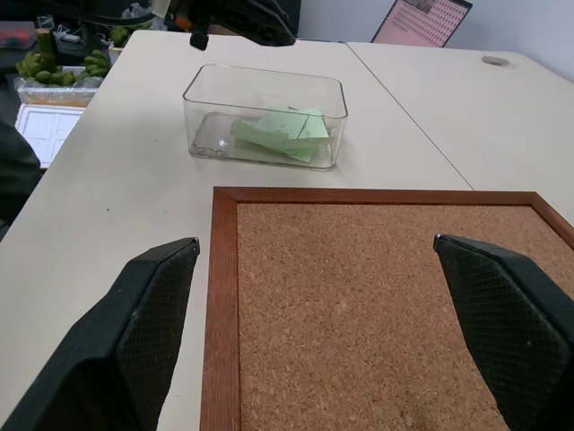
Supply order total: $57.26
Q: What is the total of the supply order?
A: $57.26
Q: What's the camera depth reading for the point at x=214, y=15? A rough figure will do.
A: Somewhere near 0.27 m.
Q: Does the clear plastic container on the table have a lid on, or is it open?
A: It is open at the top.
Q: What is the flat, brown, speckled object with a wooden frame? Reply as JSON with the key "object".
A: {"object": "cork board"}
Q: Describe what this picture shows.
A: A gripper's two dark jaws are held over a wood-framed cork board on a white table, with a clear bin holding pale green paper notes behind it.
